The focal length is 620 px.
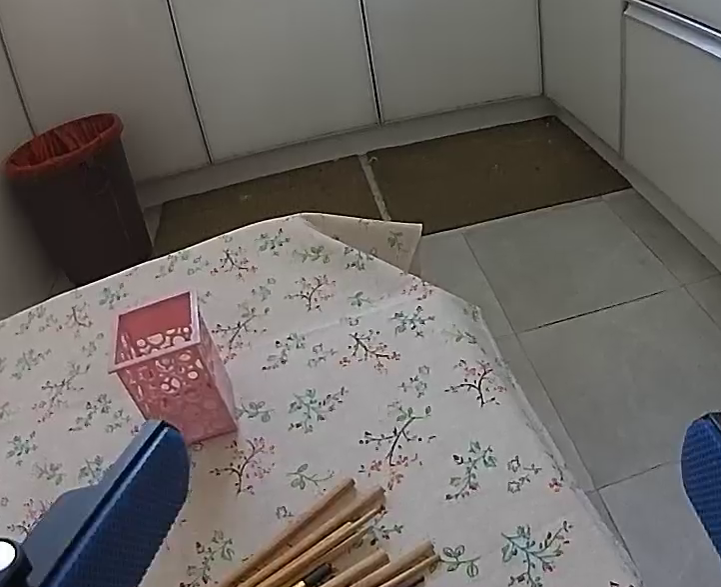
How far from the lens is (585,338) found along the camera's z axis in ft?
2.83

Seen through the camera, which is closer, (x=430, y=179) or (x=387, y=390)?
(x=387, y=390)

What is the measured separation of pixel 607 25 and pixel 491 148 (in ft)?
1.49

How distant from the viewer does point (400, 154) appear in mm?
1428

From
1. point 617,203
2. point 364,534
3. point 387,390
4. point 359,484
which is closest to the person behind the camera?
point 364,534

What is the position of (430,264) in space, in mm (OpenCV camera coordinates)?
(123, -51, 1078)

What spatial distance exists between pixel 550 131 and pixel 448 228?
46.3 centimetres

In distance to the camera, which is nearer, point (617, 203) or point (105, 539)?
point (105, 539)

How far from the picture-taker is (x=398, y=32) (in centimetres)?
126.0

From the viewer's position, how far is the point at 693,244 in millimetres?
977

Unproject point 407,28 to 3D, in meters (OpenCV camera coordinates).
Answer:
(0.094, -0.576, 1.257)

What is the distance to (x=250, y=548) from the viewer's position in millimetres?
411

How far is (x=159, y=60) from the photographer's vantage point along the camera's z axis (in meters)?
1.22

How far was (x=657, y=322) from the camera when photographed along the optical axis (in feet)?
2.81

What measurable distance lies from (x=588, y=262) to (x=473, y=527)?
0.72 metres

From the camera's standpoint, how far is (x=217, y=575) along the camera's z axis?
397mm

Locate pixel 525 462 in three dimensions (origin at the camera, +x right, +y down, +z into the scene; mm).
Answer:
(116, 123, 422)

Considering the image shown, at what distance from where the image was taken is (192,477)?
473 mm

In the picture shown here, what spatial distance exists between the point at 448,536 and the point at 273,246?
40.6cm

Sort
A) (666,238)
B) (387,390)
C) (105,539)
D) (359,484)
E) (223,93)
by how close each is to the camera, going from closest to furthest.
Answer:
1. (105,539)
2. (359,484)
3. (387,390)
4. (666,238)
5. (223,93)

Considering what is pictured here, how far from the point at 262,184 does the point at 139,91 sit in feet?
1.19

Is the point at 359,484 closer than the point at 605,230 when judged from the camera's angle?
Yes

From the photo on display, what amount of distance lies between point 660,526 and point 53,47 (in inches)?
55.16
